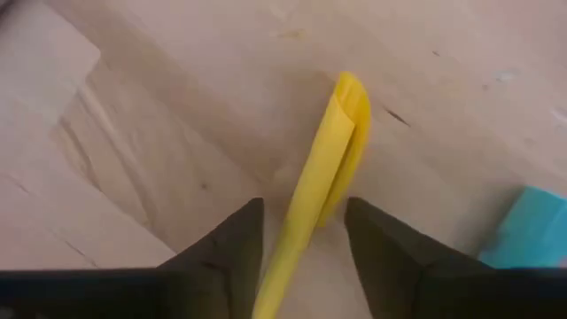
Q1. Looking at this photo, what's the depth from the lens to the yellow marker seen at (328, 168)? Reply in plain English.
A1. The depth of the yellow marker seen at (328, 168) is 8.9 cm.

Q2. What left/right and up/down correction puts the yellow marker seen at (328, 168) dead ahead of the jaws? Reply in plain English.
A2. The horizontal and vertical correction to target the yellow marker seen at (328, 168) is 0.4 cm right and 2.2 cm up.

